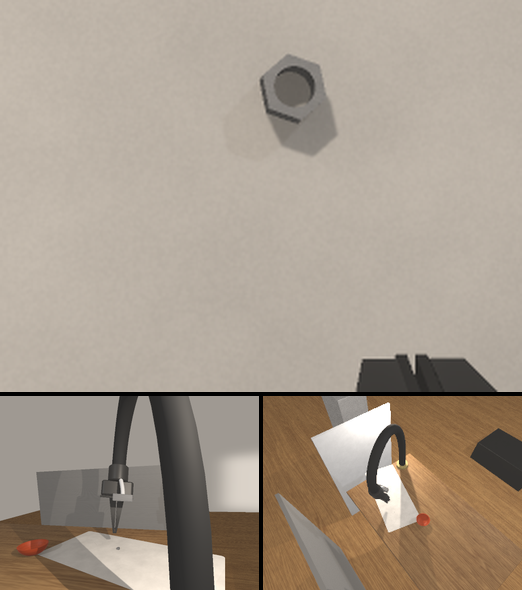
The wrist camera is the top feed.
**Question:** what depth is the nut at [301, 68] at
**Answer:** 14.3 centimetres.

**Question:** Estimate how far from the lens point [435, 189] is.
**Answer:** 14.8 centimetres.

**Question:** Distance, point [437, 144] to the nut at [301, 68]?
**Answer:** 2.7 centimetres.

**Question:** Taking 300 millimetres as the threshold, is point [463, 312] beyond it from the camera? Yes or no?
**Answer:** No.

